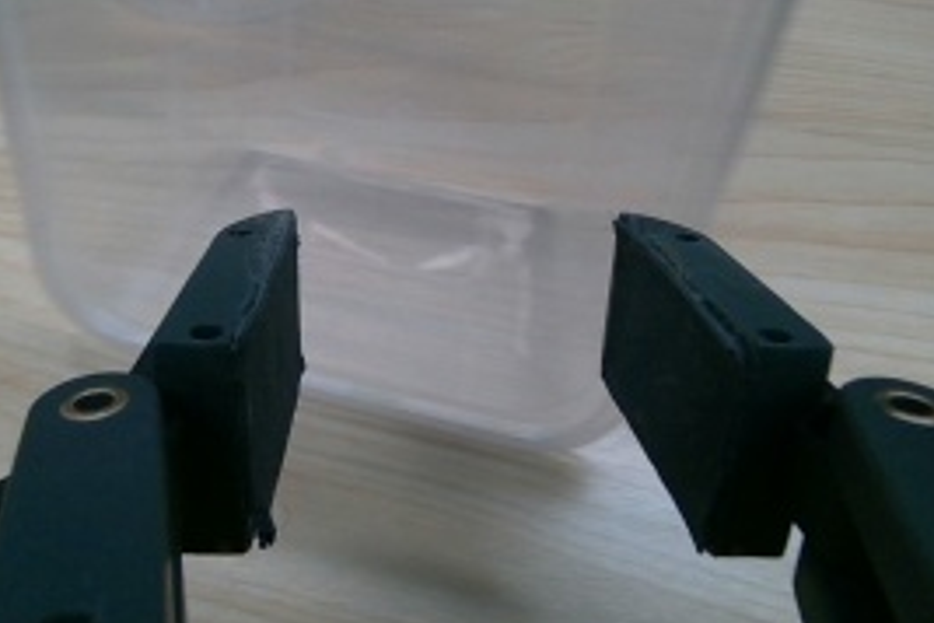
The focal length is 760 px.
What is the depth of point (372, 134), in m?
0.20
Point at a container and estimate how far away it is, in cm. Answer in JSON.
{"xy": [414, 33], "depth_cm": 22.9}
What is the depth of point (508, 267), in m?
0.17
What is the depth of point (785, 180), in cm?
19.5
